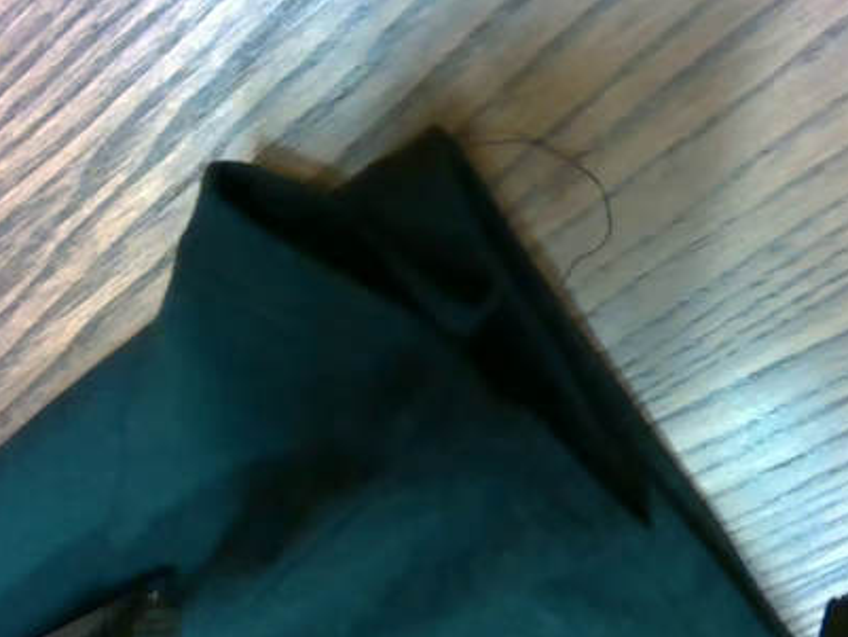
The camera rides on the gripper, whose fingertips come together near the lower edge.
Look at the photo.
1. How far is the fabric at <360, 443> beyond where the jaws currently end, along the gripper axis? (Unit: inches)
2.8
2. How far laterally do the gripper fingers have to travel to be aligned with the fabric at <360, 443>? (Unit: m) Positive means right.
-0.033
